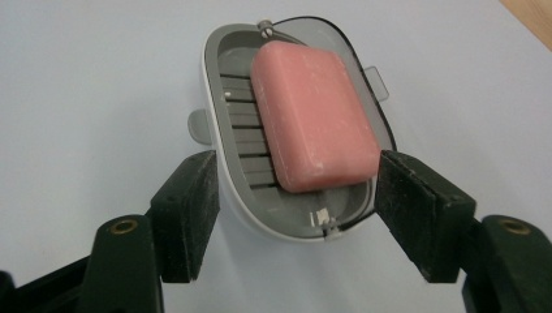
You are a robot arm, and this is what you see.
Across, is the pink soap bigger than 0.09 metres?
=> No
